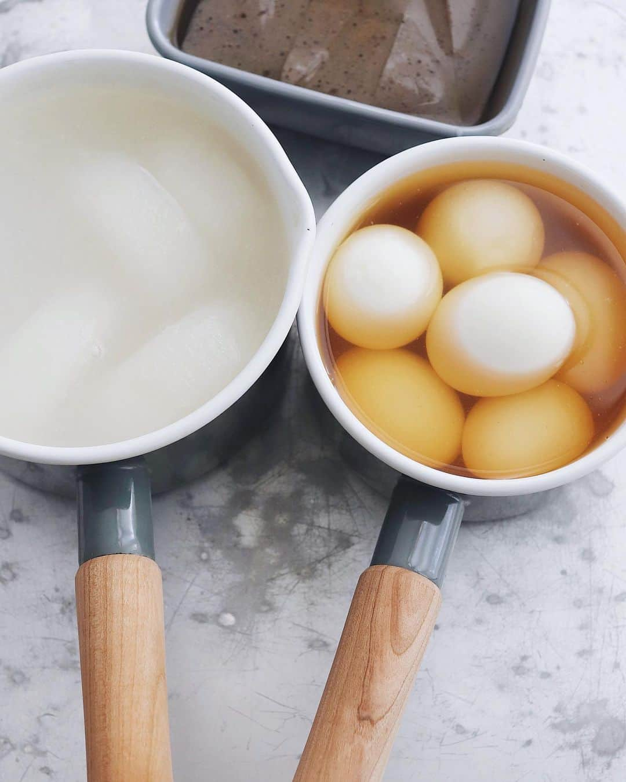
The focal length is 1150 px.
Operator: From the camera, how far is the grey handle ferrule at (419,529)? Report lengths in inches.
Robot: 16.3 in
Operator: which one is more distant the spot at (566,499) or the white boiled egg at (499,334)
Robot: the spot at (566,499)
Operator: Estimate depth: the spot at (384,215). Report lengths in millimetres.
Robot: 457 mm
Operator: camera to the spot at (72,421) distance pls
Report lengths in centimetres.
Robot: 43.3 cm
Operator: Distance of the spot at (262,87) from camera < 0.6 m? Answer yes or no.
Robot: yes
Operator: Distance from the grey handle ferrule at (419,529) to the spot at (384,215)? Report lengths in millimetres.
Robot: 127 mm
